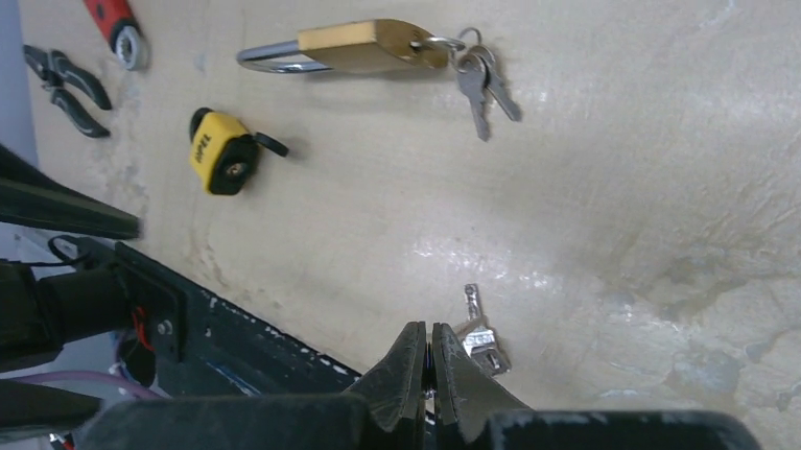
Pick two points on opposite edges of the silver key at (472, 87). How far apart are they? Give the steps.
Physical size ≈ 3.2 cm
Opposite edges: (470, 55), (475, 126)
Apparent size = √((475 − 470)² + (126 − 55)²) = 71 px
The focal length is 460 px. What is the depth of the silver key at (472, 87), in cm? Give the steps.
Distance from the camera = focal length × physical size / apparent size = 460 × 3.2 / 71 = 20.7 cm
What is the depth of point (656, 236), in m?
0.188
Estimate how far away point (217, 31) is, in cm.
31.5
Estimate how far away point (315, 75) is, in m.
0.273
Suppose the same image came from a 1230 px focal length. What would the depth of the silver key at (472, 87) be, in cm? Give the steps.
Distance from the camera = focal length × physical size / apparent size = 1230 × 3.2 / 71 = 55.4 cm
